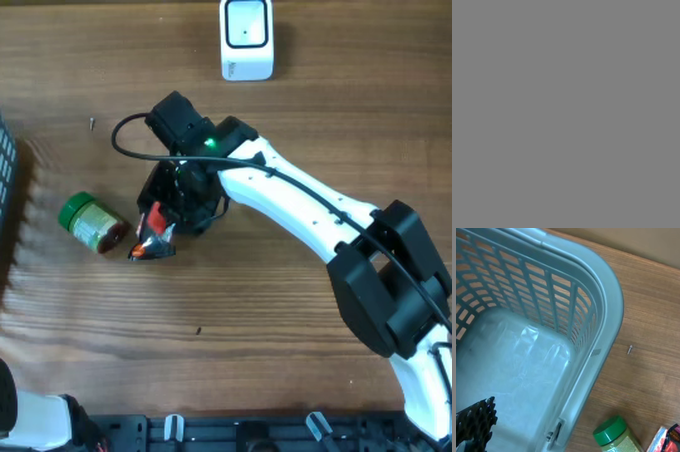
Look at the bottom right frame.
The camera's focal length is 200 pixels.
Horizontal and vertical move so the jaws point at the pale blue lattice basket at (604, 290)? (Unit: centimeters) Leave out the unit. Positive means left and down.
[-1, -3]

I need the approach-axis distance from the fingertips to the pale blue lattice basket at (604, 290). (Unit: centimeters) Leave out the unit.
12

